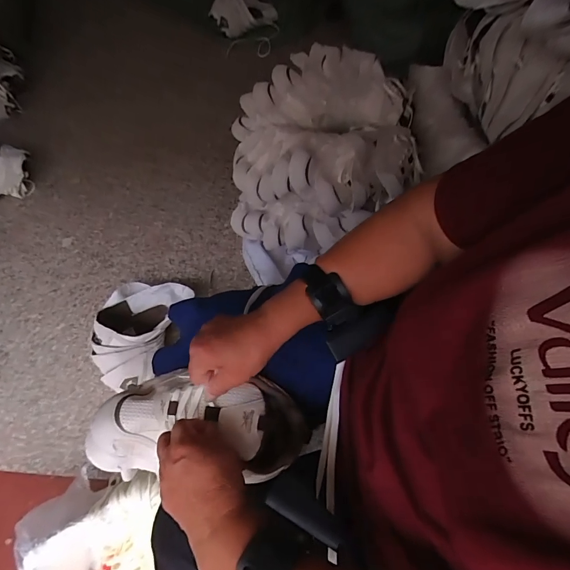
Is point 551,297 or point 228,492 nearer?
point 551,297

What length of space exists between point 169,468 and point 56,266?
94.4 centimetres

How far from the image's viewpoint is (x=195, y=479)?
310mm

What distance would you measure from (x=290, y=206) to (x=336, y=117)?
227mm

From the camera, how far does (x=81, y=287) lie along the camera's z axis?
1.003m

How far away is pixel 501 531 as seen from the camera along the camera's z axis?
0.204m

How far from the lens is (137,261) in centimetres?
103.4

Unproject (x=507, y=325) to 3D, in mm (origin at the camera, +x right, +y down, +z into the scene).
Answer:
(145, 27, 243)

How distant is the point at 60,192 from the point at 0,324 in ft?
1.558

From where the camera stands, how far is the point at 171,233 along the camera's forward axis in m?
1.073

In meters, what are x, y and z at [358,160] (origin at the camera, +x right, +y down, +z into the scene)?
(0.154, -0.262, 0.783)

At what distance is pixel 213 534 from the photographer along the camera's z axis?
11.22 inches

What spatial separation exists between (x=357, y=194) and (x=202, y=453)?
63.1cm

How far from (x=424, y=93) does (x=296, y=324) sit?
0.769 m

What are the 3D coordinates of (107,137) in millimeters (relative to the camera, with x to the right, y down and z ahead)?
(-668, -550, 1341)

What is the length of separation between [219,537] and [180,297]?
2.191ft

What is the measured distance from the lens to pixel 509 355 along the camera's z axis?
0.239m

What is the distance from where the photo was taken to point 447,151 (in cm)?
85.2

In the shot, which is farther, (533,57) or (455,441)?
(533,57)

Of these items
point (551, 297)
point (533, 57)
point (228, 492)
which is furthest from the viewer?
point (533, 57)

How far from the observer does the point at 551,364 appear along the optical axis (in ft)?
0.707

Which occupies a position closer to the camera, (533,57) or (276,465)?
(276,465)

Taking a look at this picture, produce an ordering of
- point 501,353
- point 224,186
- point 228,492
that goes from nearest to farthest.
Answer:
point 501,353, point 228,492, point 224,186
